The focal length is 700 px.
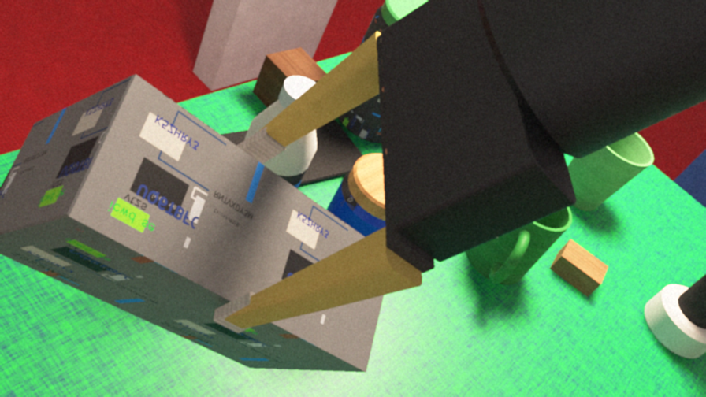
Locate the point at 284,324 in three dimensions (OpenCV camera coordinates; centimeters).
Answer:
(-3.1, 5.7, 31.5)

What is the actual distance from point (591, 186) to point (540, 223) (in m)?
0.14

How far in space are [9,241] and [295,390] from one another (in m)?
0.27

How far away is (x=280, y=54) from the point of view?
0.70 metres

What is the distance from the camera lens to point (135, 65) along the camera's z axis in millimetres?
2128

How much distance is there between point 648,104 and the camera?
21.9 cm

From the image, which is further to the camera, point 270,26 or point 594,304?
point 270,26

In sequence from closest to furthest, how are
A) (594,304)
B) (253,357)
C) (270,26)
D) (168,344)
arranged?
1. (253,357)
2. (168,344)
3. (594,304)
4. (270,26)

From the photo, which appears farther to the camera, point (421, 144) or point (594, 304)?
point (594, 304)

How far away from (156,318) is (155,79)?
1.88 m

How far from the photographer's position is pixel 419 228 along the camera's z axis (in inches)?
9.43

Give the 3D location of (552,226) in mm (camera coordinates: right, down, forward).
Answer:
(191, 27, 670)

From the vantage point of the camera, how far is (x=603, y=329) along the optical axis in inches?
27.11

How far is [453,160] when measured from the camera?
23.4cm

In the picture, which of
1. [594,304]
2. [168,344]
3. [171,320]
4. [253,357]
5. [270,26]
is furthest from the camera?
[270,26]

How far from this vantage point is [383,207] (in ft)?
1.68

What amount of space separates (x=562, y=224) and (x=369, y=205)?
0.756 ft

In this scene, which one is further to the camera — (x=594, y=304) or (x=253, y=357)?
(x=594, y=304)

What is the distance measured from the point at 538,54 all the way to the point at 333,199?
0.34 m

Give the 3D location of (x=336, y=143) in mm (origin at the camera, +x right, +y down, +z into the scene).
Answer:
(-16, -56, 709)

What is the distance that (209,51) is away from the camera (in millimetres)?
2122

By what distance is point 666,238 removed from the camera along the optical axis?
2.779 feet

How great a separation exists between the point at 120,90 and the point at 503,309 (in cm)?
46.7
